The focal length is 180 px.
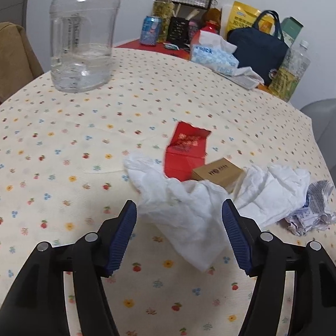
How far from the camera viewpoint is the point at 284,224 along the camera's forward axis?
174 millimetres

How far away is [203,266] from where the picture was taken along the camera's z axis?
0.127 m

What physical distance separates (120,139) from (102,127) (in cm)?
3.4

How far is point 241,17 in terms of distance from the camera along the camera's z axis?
1.562 feet

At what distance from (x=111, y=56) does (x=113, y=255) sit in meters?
0.314

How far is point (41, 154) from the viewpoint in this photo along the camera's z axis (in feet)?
0.544

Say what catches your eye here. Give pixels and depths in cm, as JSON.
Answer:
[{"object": "cardboard box", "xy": [218, 173], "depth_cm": 15.6}, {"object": "red packet", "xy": [186, 149], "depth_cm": 19.5}, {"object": "white tissue", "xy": [186, 215], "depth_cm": 13.1}]

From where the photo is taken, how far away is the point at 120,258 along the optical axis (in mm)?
78

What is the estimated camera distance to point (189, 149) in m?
0.196

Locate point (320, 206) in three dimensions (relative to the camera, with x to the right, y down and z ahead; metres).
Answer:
(0.170, 0.046, 0.141)

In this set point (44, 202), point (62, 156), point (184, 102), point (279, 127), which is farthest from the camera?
point (279, 127)

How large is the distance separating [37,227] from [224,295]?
6.84 inches

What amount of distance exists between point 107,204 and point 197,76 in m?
0.367

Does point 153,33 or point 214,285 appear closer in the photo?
point 214,285

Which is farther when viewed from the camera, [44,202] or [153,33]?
[153,33]

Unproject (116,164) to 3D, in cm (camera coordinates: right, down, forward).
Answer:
(-5.4, -0.3, 18.3)

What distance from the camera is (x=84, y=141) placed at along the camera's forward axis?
0.192 meters

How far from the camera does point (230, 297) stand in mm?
117
